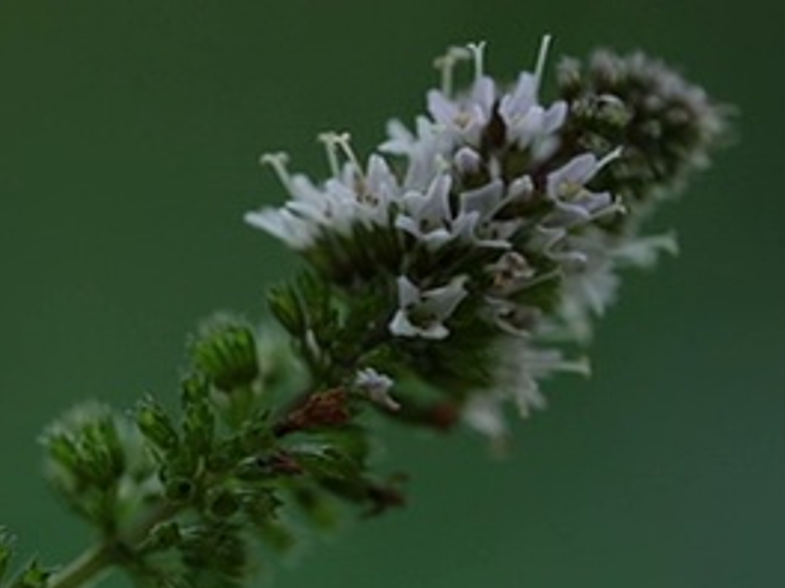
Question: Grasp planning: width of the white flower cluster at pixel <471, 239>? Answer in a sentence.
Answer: I'd say 1.3 centimeters.

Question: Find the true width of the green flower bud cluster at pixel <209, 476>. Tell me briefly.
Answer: Somewhere near 0.8 centimeters.

